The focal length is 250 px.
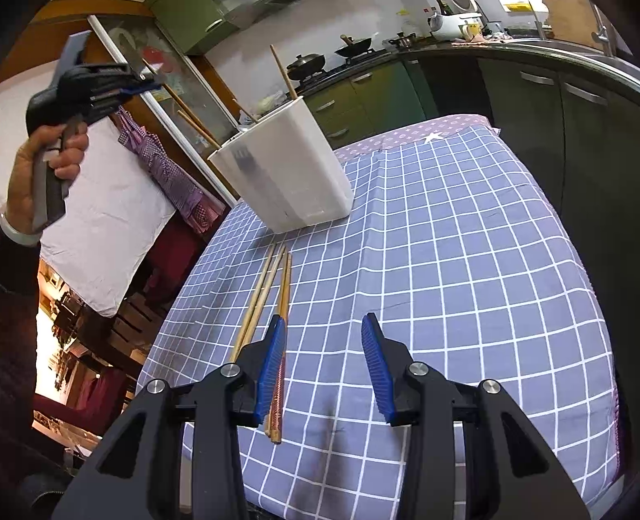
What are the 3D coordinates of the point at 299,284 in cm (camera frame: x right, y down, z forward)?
(-2.2, 2.8, 28.1)

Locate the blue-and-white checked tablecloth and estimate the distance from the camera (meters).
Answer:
[465, 278], 0.180 meters

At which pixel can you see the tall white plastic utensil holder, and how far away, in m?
(290, 172), 0.282 m

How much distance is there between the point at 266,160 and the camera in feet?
0.899

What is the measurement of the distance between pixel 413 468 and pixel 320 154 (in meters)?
0.283

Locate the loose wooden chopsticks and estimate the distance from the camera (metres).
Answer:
(265, 295), 0.295 metres

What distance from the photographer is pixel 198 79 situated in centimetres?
137.5

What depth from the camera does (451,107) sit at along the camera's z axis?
102.1 centimetres

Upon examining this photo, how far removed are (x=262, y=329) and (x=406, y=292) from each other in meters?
0.157

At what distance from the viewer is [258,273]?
34.1 cm

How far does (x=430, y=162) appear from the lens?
12.24 inches

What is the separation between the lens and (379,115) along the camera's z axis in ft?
4.927

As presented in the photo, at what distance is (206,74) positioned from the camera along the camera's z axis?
1.473m

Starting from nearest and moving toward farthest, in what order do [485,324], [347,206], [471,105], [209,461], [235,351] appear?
[209,461]
[485,324]
[235,351]
[347,206]
[471,105]

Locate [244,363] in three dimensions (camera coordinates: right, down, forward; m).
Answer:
(-0.027, 0.036, 0.081)

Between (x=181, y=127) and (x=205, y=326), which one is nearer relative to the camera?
(x=205, y=326)

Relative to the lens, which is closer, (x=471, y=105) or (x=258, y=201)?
(x=258, y=201)

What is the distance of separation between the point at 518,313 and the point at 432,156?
0.261 meters

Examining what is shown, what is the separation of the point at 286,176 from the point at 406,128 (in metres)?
0.295

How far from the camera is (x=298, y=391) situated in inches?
7.50
